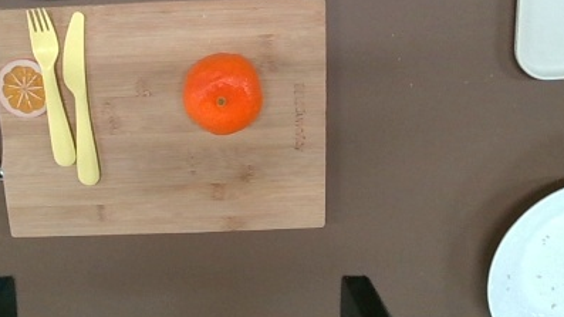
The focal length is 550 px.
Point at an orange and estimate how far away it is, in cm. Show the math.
Location: (220, 94)
Edges: (223, 53), (223, 134)
Size in pixels = 134 - 53 = 81 px
Actual size: about 7.3 cm
Depth = focal length * actual size / size in pixels = 550 * 7.3 / 81 = 49.6 cm
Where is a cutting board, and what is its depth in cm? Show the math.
Location: (176, 176)
Edges: (158, 4), (166, 232)
Size in pixels = sqrt((166 - 158)^2 + (232 - 4)^2) = 228 px
Actual size: about 23.6 cm
Depth = focal length * actual size / size in pixels = 550 * 23.6 / 228 = 56.9 cm
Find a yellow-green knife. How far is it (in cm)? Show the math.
Location: (73, 53)
Edges: (71, 21), (87, 183)
Size in pixels = sqrt((87 - 71)^2 + (183 - 21)^2) = 163 px
Actual size: about 16.4 cm
Depth = focal length * actual size / size in pixels = 550 * 16.4 / 163 = 55.3 cm
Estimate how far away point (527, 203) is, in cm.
58.0
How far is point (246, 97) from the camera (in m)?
0.48
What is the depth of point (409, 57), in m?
0.55
